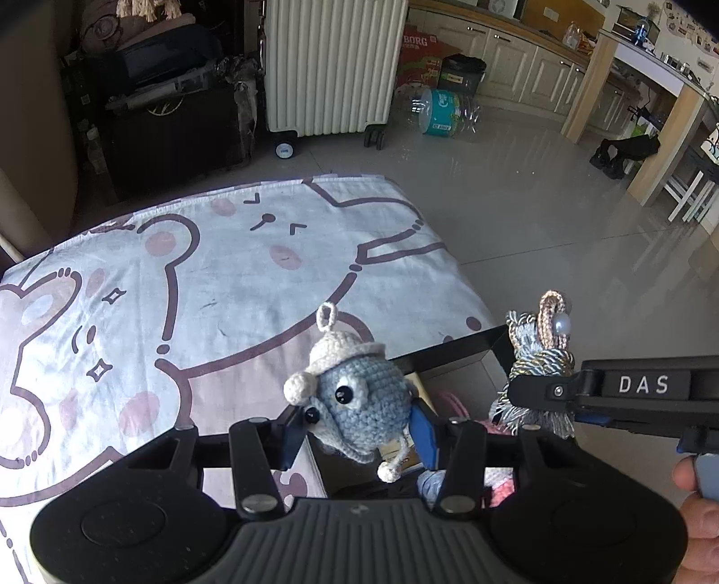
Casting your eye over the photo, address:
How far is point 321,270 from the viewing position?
14.70 inches

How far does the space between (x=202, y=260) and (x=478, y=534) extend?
39.7 centimetres

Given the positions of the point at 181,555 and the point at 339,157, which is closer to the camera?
the point at 181,555

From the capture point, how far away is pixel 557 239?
0.774 m

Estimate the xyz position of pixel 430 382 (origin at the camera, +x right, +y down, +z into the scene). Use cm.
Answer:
(6.8, 5.1, 30.8)

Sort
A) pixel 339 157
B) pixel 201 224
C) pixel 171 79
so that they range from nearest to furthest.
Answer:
pixel 201 224 → pixel 171 79 → pixel 339 157

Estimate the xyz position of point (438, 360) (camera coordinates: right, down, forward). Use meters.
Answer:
(0.069, 0.028, 0.282)

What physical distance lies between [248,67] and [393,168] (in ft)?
1.639

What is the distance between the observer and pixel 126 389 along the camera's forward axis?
268mm

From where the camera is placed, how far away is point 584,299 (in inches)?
26.10

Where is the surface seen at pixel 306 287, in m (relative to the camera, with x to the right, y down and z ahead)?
(-0.056, -0.044, 0.358)

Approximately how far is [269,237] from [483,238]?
0.519 metres

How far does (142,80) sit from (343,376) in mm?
903

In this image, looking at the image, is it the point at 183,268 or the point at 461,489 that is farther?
the point at 183,268

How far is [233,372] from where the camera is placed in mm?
294

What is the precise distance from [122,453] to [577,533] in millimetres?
329

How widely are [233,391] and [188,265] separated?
0.585 feet

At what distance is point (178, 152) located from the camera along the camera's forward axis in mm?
625

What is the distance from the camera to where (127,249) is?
363 millimetres

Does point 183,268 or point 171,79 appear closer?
point 183,268

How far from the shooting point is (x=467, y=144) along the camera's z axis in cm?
100.7

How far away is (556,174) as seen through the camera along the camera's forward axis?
1.026 meters

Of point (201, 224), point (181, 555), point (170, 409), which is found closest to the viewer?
point (181, 555)
